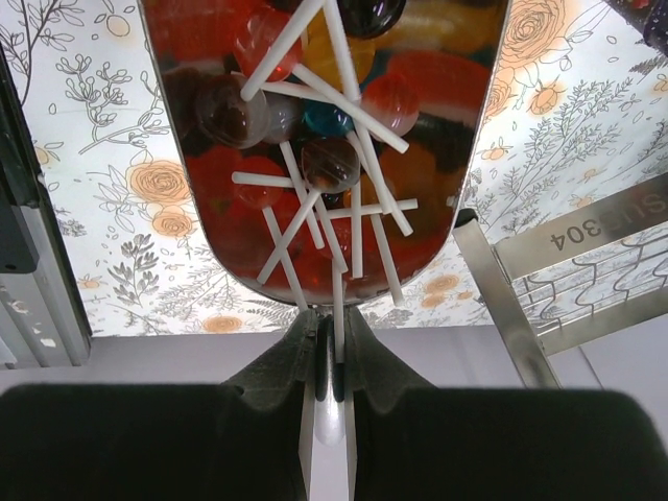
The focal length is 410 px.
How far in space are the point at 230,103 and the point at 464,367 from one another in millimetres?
580

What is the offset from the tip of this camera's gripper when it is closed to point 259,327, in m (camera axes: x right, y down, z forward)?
(-0.082, 0.061, 0.305)

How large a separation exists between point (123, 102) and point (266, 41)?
151 millimetres

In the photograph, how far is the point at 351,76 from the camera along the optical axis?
87 millimetres

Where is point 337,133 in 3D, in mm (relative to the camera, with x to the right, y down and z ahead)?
(1, -30, 100)

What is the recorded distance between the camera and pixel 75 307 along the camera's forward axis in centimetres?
35.5

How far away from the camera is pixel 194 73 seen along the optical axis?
3.48 inches

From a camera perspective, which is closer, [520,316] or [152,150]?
[152,150]

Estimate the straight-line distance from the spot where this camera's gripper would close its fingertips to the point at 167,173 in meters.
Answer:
0.15

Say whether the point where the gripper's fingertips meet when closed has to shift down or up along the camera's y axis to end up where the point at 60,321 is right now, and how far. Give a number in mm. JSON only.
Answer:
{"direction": "down", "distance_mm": 42}

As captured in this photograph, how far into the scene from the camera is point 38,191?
9.42 inches

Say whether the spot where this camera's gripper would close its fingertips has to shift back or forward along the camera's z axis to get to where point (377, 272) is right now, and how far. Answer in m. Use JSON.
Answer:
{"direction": "back", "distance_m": 0.028}

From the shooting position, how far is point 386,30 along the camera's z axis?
0.09 meters

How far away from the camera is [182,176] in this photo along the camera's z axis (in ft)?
0.82

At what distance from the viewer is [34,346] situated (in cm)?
39.4

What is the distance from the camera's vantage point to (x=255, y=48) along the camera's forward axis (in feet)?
0.28

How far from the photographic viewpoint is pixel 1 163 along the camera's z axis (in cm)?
21.9

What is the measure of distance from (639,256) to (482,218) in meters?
0.14

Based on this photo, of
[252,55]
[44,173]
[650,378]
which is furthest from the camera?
[650,378]

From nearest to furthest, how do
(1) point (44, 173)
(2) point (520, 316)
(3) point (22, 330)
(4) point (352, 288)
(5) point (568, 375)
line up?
1. (4) point (352, 288)
2. (1) point (44, 173)
3. (2) point (520, 316)
4. (3) point (22, 330)
5. (5) point (568, 375)

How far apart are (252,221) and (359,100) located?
4.5 centimetres

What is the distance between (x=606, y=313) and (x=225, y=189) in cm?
51.5

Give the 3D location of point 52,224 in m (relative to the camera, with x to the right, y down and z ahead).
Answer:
(-0.185, -0.020, 0.266)

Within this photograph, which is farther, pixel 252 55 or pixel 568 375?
pixel 568 375

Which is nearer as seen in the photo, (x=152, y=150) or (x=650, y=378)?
(x=152, y=150)

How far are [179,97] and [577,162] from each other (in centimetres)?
31.0

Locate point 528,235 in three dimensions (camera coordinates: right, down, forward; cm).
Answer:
(13.0, -1.3, 27.3)
